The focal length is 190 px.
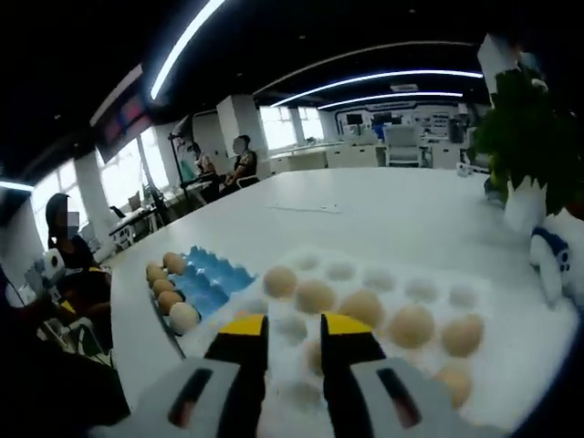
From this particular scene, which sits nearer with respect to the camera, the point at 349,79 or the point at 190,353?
the point at 190,353

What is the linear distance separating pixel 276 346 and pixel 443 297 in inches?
6.76

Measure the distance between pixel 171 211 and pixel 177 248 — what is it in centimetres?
195.6

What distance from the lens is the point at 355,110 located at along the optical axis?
653.2cm

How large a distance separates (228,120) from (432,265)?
4844mm

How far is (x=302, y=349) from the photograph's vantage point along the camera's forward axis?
144 millimetres

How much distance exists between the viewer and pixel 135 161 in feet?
9.82

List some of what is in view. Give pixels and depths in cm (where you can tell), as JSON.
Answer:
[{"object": "white tray", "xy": [463, 297]}, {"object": "blue egg tray", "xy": [212, 283], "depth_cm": 25.5}]

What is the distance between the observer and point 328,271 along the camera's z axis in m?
0.24

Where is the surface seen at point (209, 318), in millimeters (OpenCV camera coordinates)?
(-101, 111, 192)

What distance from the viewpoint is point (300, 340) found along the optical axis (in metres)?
0.15

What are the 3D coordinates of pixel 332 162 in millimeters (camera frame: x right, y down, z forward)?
(569, -948, 2754)

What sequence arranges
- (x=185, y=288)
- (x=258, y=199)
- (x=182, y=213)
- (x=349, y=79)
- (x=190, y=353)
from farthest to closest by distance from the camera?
(x=349, y=79), (x=182, y=213), (x=258, y=199), (x=185, y=288), (x=190, y=353)

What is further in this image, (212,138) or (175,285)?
(212,138)

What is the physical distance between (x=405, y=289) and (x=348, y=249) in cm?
17.0

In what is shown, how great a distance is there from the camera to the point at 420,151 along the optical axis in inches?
74.63

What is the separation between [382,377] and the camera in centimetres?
5.1

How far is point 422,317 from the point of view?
122 mm
